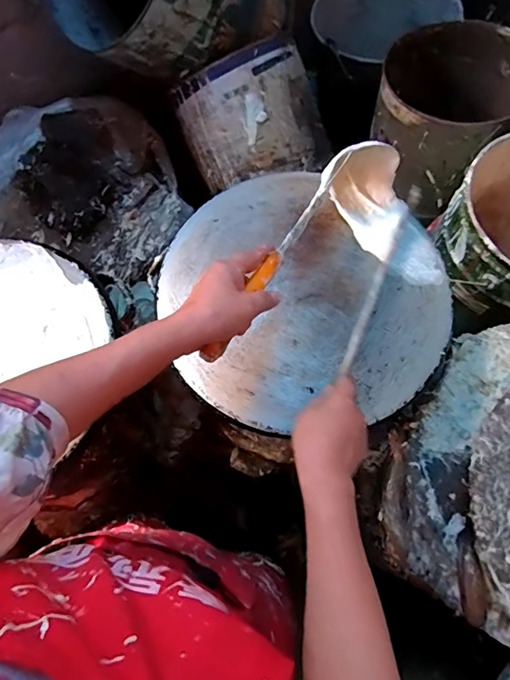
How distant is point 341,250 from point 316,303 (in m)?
0.09

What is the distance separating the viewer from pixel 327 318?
0.59m

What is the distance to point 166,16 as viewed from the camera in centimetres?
73.1

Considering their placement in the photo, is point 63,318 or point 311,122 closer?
point 63,318

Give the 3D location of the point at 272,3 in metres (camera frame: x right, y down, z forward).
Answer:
(0.030, -0.606, 0.872)

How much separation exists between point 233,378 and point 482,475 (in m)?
0.33

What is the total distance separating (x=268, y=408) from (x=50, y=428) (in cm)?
27.6

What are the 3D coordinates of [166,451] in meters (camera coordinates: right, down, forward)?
(-0.192, 0.240, 0.991)

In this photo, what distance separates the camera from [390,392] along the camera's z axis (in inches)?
22.33

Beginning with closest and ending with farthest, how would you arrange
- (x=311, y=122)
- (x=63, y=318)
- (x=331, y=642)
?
(x=331, y=642) → (x=63, y=318) → (x=311, y=122)

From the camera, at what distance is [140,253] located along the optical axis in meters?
0.90

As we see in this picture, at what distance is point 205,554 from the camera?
524mm

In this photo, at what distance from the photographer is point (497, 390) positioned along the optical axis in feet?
2.24

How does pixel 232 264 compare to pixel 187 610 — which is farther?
pixel 232 264

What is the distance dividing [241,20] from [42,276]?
1.913ft

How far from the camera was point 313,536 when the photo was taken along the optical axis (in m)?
0.40

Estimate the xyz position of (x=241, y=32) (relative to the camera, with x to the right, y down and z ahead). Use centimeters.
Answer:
(-2.5, -53.9, 84.4)

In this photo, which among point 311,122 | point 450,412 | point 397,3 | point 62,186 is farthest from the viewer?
point 397,3

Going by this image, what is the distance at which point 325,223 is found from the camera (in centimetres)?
63.9

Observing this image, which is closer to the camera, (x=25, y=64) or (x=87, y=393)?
(x=87, y=393)

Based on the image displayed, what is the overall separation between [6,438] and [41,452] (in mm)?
26

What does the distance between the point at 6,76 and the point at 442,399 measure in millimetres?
1034

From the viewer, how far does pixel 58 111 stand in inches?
36.44
